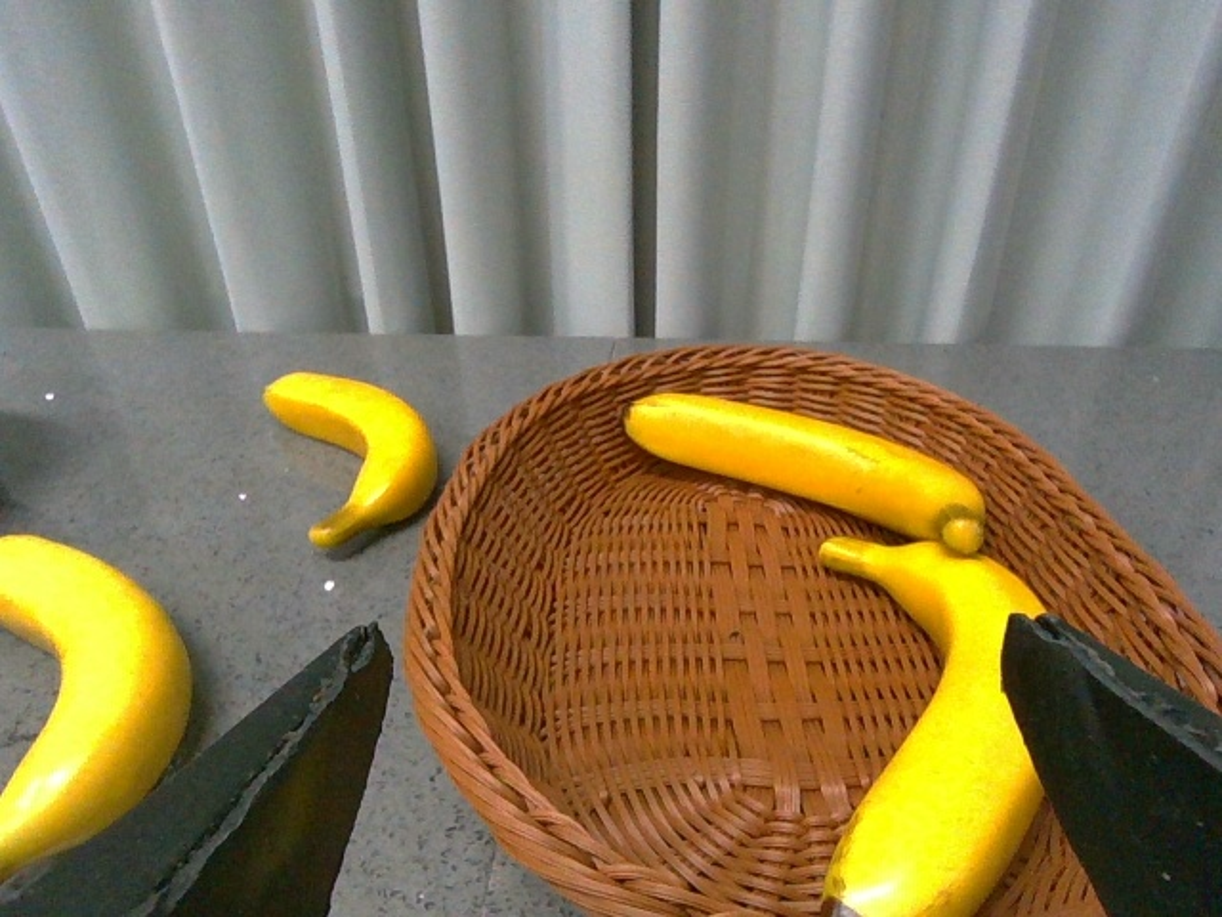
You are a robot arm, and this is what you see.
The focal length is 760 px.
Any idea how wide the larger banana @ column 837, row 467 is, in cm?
approximately 3.9 centimetres
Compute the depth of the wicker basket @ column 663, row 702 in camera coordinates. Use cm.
approximately 28.1 centimetres
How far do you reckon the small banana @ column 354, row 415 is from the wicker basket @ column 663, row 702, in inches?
approximately 10.4 inches
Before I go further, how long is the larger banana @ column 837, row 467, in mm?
approximately 174 millimetres
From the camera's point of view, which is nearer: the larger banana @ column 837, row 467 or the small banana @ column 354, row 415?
the larger banana
